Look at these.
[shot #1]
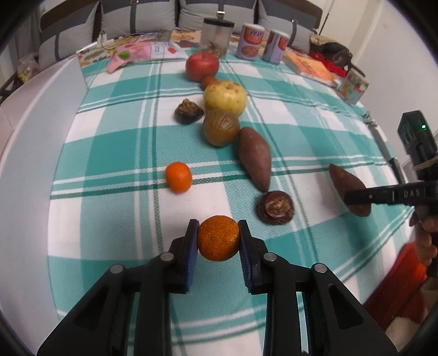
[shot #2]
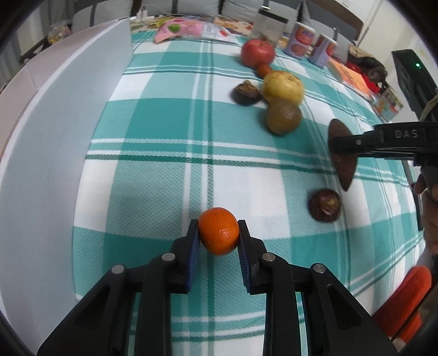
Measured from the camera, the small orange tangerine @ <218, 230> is 95 mm away.
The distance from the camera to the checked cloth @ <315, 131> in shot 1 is 281 mm.
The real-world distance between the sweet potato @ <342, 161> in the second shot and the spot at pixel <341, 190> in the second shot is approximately 63 mm.
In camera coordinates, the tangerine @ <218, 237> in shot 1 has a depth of 102 mm.
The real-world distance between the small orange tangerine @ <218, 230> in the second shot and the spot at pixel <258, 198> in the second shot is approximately 81 mm.
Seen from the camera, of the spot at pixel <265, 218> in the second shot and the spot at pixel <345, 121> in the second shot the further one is the spot at pixel <345, 121> in the second shot.
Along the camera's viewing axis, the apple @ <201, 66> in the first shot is 262 mm out.
